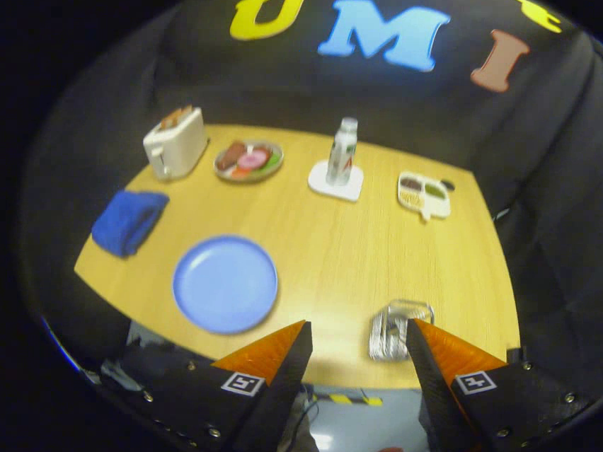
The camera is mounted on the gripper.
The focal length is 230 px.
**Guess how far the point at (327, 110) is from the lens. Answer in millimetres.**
621 mm

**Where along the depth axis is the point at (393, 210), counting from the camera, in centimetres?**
50.3 cm

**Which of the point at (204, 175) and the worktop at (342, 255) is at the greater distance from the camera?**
the point at (204, 175)

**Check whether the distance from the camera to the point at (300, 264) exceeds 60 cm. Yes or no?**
no

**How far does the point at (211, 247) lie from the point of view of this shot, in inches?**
16.9 in

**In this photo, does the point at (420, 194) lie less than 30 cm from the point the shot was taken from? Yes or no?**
no

